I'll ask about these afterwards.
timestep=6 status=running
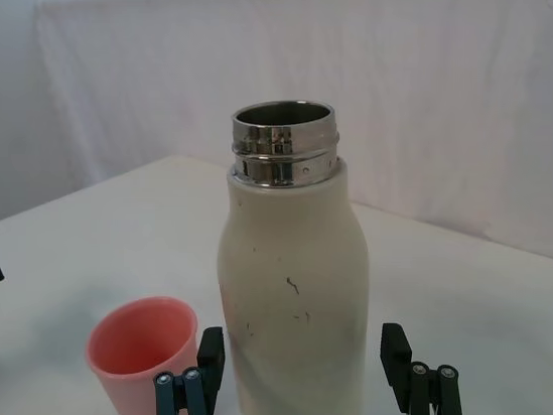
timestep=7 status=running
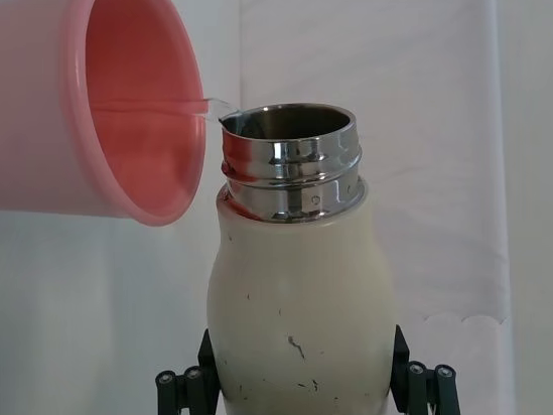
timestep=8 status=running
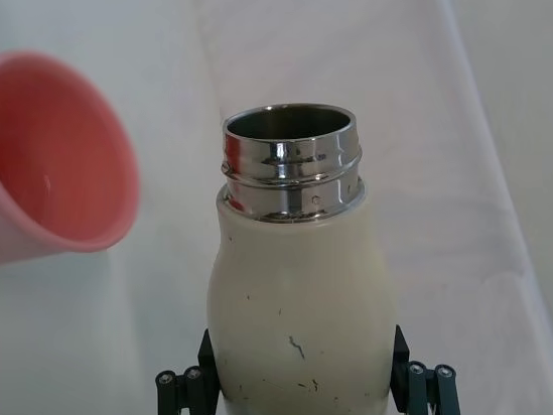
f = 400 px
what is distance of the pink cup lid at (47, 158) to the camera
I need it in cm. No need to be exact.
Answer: 16
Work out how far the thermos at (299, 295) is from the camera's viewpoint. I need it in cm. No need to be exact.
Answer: 12
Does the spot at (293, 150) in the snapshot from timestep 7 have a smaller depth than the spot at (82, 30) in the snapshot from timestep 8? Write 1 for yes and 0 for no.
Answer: 1
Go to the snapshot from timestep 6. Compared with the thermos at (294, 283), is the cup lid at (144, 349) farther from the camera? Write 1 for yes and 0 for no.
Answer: 1
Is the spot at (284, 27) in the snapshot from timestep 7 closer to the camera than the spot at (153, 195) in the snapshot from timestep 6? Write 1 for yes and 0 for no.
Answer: 1
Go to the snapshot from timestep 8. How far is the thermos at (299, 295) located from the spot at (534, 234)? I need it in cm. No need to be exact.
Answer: 47
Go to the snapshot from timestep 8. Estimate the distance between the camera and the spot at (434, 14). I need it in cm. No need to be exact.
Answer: 43
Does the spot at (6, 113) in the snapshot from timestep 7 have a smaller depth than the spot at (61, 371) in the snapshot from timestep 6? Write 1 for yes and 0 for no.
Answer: 1
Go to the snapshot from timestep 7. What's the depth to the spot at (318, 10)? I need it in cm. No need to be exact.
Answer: 46
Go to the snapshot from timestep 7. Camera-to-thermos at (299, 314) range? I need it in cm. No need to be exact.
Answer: 12
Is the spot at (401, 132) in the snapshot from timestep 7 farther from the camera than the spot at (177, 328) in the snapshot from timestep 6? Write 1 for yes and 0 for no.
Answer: 1
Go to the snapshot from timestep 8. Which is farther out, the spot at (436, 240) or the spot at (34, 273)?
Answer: spot at (436, 240)
